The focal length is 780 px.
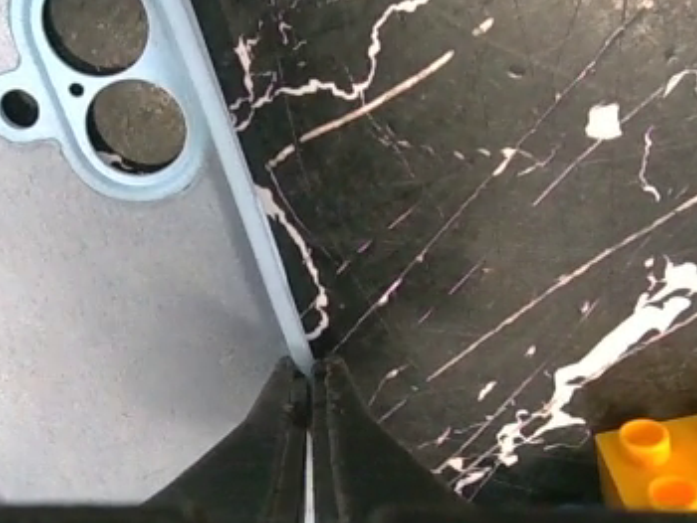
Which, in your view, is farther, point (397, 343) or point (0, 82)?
point (397, 343)

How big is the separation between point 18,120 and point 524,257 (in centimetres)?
9.2

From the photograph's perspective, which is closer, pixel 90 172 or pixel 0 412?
pixel 90 172

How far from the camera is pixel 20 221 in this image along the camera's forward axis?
0.137m

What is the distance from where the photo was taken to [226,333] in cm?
15.0

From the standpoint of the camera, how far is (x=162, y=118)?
5.14 inches

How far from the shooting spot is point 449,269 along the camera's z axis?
0.473 feet

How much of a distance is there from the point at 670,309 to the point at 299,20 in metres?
0.086

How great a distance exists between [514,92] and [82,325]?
3.54 inches

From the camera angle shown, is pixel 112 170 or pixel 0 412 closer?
pixel 112 170

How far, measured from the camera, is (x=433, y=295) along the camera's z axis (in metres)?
0.146

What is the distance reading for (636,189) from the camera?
137mm

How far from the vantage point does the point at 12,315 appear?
146 millimetres

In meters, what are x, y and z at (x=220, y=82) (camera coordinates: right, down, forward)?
(-0.021, -0.029, 0.128)

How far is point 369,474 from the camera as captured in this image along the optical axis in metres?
0.089

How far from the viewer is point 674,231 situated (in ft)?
0.463

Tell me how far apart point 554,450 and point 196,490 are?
101mm

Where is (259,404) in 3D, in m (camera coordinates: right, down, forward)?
(-0.013, 0.021, 0.116)

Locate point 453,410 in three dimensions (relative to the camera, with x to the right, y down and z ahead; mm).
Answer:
(21, 30, 159)

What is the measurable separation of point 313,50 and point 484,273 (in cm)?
5.1

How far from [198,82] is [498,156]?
0.052m
